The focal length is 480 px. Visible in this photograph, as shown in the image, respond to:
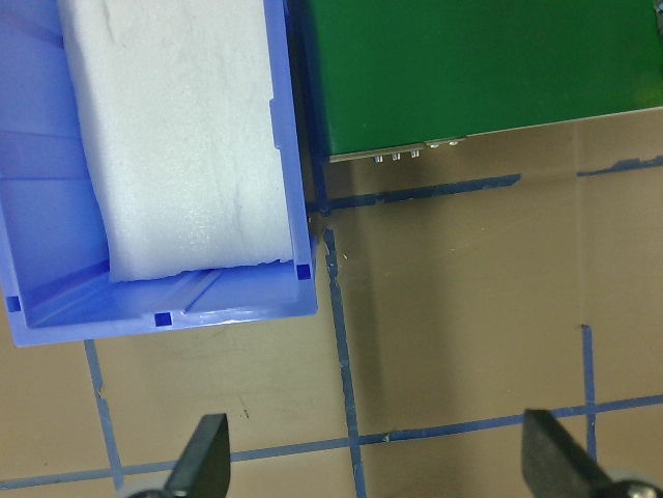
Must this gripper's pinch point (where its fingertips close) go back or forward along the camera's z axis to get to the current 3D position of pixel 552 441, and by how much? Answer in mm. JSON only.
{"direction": "back", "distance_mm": 36}

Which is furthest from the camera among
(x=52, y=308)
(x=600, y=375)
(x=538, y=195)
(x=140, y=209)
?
(x=600, y=375)

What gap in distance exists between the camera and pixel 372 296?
0.460 metres

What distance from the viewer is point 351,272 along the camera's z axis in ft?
1.495

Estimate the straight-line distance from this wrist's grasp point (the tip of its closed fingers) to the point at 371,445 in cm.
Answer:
35.4

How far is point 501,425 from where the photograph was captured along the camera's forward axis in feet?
1.594

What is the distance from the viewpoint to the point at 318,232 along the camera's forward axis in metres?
0.448

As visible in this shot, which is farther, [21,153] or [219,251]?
[219,251]

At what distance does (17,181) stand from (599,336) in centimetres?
51.5

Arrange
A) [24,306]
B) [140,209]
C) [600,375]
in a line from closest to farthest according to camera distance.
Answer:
[24,306] → [140,209] → [600,375]

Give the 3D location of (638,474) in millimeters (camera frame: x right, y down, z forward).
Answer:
(317, 233, 498)

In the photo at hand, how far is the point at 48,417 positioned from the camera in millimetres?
469

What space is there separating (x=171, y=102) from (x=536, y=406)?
0.446 meters

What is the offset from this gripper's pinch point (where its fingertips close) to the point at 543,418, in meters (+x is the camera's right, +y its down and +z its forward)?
(0.046, -0.010, -0.025)

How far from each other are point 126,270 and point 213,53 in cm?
19.5

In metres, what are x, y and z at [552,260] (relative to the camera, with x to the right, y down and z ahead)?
(0.209, 0.010, 0.461)

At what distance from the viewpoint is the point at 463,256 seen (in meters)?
0.457

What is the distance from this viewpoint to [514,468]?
494 millimetres

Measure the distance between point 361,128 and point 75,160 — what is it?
23.3cm

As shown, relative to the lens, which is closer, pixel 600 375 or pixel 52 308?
pixel 52 308

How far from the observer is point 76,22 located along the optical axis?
38.3 cm

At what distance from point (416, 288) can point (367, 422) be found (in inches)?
5.68

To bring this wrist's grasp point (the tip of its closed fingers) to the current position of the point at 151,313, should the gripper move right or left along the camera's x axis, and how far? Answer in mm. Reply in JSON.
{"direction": "left", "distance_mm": 132}

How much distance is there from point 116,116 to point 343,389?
320 mm

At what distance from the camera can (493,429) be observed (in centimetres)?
48.6

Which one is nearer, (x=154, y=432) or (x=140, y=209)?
(x=140, y=209)

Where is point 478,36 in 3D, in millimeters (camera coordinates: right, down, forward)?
(106, -157, 353)
